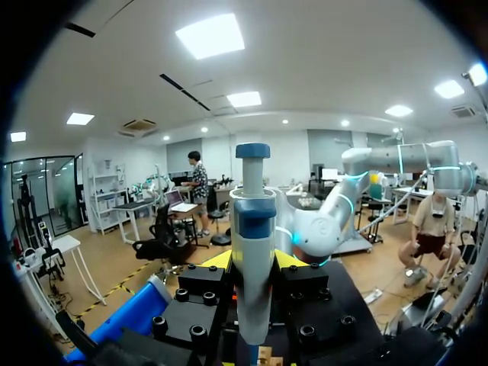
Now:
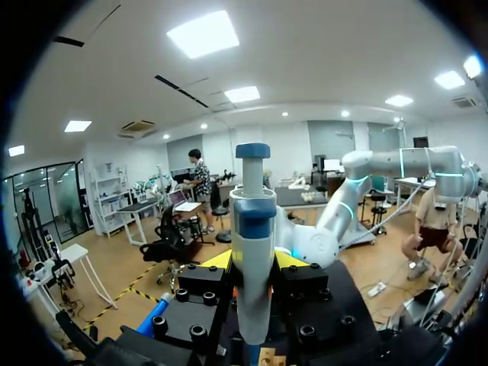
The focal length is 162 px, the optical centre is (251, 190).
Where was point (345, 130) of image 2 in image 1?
[344, 138]
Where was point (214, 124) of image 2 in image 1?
[215, 128]
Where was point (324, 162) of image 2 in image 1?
[322, 171]
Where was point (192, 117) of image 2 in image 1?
[193, 119]
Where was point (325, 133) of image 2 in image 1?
[325, 142]
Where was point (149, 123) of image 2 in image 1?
[150, 123]
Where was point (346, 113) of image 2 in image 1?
[346, 122]
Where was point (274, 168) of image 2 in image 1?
[272, 175]
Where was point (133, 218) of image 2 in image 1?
[128, 217]
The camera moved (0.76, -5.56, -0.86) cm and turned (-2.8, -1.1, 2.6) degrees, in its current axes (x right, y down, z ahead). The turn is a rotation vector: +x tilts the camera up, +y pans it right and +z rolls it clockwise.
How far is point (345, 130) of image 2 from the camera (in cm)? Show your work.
Same point in image 1: (344, 138)
Lens distortion: too large to triangulate
Depth by eye ≈ 465.2 cm
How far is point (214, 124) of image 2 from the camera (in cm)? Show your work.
Same point in image 1: (215, 128)
Lens distortion: too large to triangulate
Depth by eye ≈ 442.2 cm
